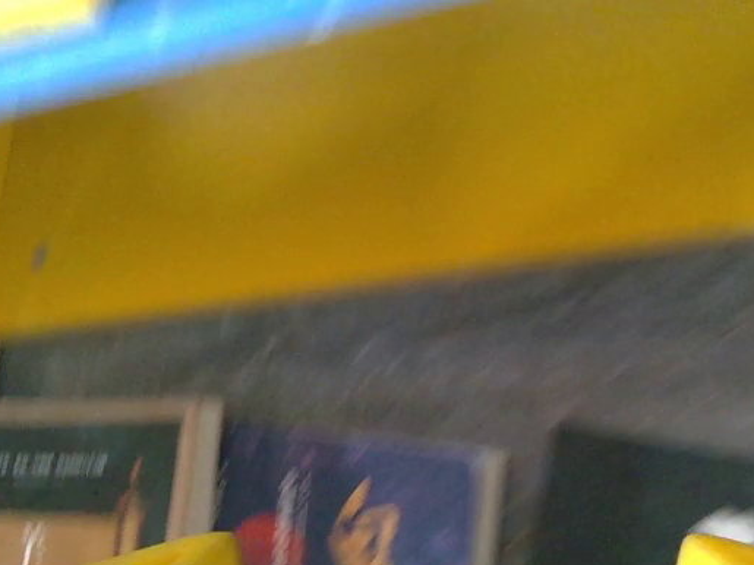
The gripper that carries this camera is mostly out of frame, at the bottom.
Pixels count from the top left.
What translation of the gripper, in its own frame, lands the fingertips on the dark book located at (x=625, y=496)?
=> Right 5.2 cm, down 4.9 cm and forward 7.2 cm.
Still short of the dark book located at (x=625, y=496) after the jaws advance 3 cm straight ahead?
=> Yes.
